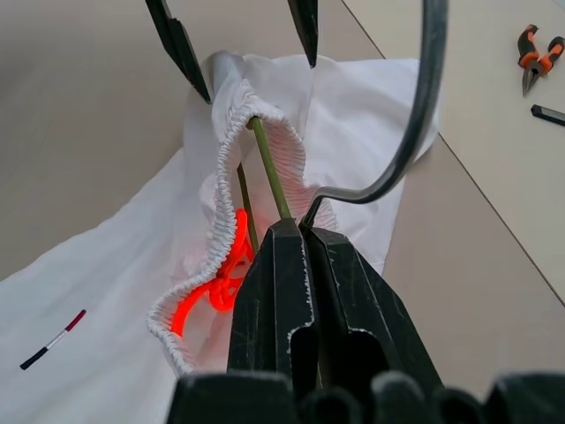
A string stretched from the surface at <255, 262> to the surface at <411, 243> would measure 22 cm.
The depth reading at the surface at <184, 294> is 12 cm.
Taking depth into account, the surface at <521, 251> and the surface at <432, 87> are 27 cm apart.
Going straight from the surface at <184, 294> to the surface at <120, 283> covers 11 cm.
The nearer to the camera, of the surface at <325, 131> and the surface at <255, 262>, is the surface at <255, 262>.
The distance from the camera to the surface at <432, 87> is 7 cm.
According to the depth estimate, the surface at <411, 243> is 27 cm from the camera.
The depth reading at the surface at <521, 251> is 28 cm.
